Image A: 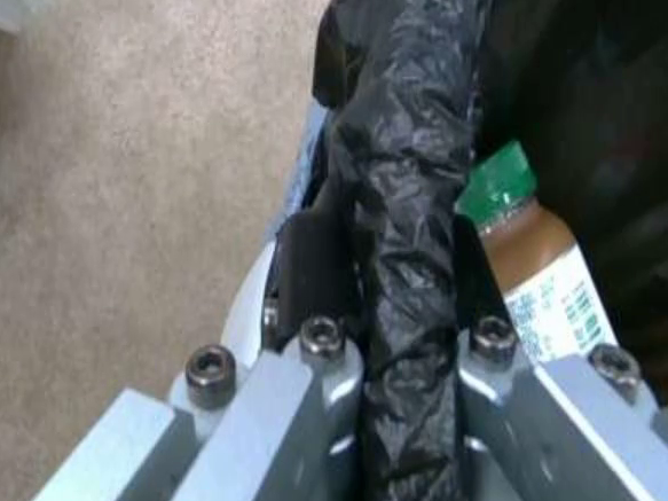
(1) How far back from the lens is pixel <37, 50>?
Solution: It's 21.6 inches away.
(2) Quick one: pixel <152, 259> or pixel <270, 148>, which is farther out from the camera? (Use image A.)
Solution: I'd go with pixel <270, 148>.
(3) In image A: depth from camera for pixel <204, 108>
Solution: It's 24.0 inches away.
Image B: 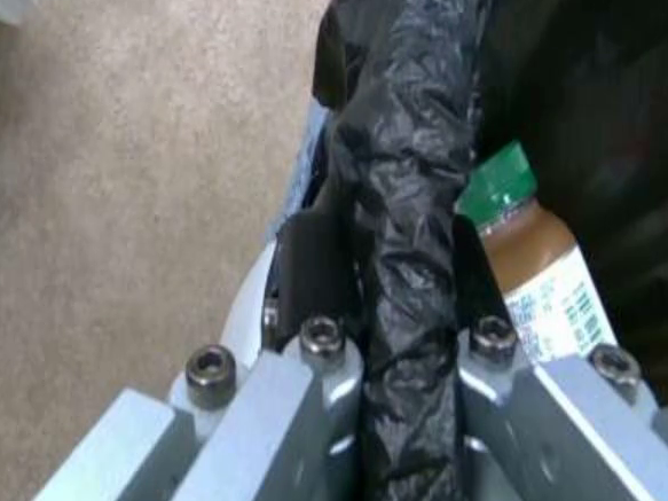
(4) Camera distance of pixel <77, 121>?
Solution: Pixel <77, 121> sits about 21.1 inches away.
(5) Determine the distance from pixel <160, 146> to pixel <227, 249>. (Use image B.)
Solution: I'd say 4.2 inches.
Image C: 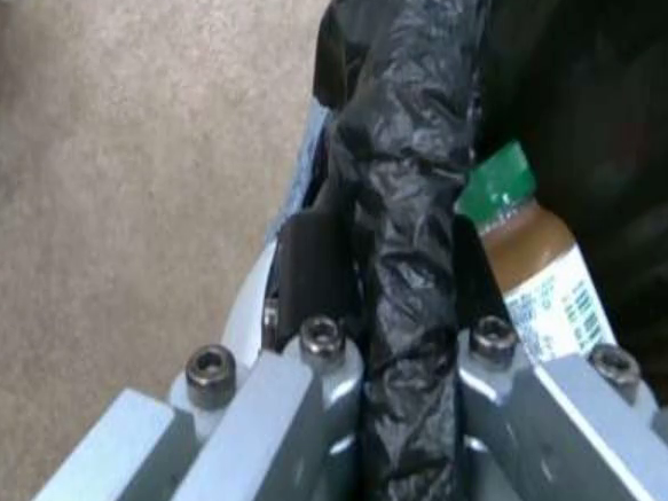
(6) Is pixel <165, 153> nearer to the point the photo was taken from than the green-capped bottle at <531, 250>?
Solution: no
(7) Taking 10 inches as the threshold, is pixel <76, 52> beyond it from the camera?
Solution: yes
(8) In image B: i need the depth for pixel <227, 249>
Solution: Close to 22.0 inches.
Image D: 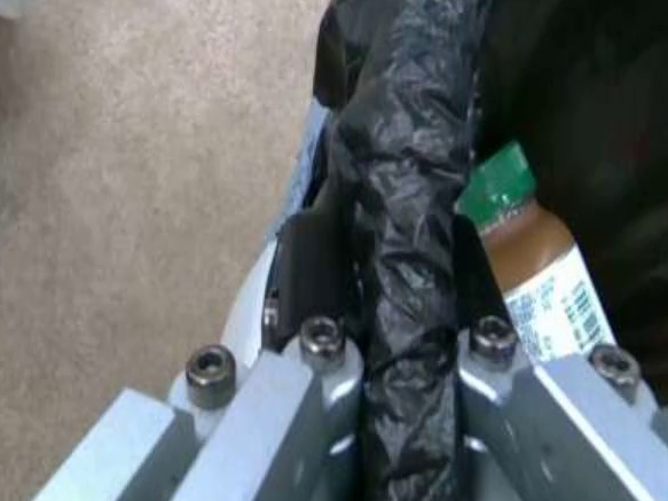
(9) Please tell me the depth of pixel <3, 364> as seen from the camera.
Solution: Depth: 17.5 inches.
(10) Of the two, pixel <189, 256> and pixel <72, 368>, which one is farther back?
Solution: Pixel <189, 256> is farther.
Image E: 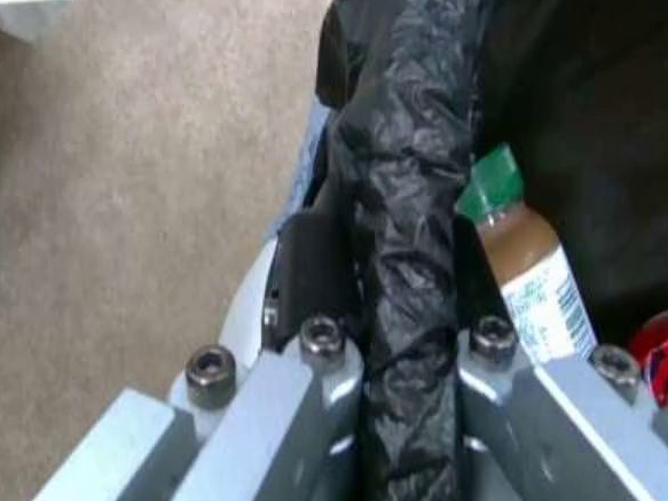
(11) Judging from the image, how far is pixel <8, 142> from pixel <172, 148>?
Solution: Approximately 6.0 inches.
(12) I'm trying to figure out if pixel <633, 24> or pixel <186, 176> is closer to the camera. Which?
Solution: Pixel <633, 24>, by the look of it.
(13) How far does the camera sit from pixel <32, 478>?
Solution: The camera is 17.1 inches from pixel <32, 478>.
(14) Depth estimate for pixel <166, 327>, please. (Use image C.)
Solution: The camera is 19.8 inches from pixel <166, 327>.
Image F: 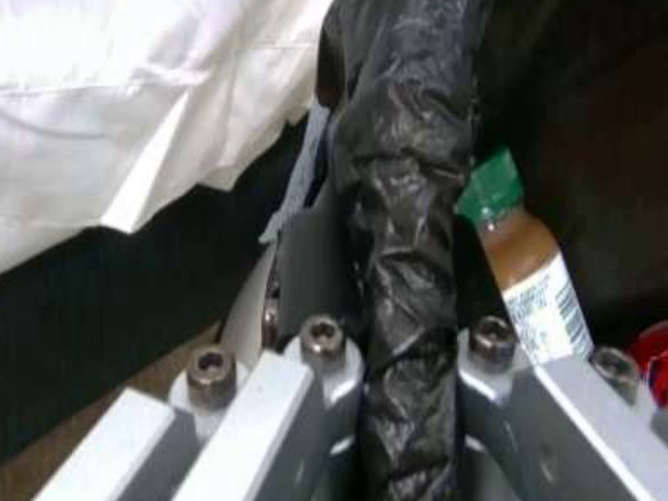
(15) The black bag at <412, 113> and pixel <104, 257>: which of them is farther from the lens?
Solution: Pixel <104, 257> is the farther one.
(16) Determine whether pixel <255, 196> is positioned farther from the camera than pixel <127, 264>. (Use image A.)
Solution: yes
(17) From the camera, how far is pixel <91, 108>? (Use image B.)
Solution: About 21.5 inches.
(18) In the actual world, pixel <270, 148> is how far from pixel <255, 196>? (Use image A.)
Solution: 2.1 inches or so.
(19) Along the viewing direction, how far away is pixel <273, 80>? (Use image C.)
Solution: The camera is 25.4 inches from pixel <273, 80>.
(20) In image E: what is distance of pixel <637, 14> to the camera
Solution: I'd estimate 7.3 inches.
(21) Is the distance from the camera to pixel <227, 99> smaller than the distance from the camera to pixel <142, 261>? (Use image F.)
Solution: yes
